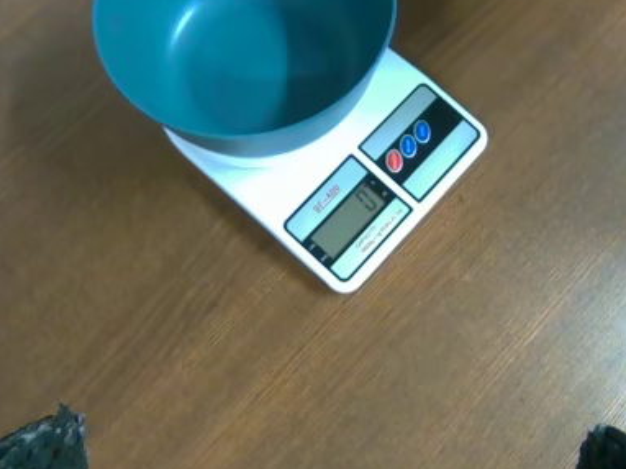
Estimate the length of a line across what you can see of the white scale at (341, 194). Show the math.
True span ≈ 15.1 cm
Opposite edges: (255, 217), (399, 58)
Span in pixels = √((399 − 255)² + (217 − 58)²) = 215 px
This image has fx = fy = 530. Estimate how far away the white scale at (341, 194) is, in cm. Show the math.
Distance = focal length × true span ÷ span in pixels = 530 × 15.1 ÷ 215 = 37.2 cm
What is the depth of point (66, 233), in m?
0.369
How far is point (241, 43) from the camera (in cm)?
36.0
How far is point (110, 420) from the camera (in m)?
0.336
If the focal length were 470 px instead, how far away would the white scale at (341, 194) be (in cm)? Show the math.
Distance = focal length × true span ÷ span in pixels = 470 × 15.1 ÷ 215 = 33.0 cm
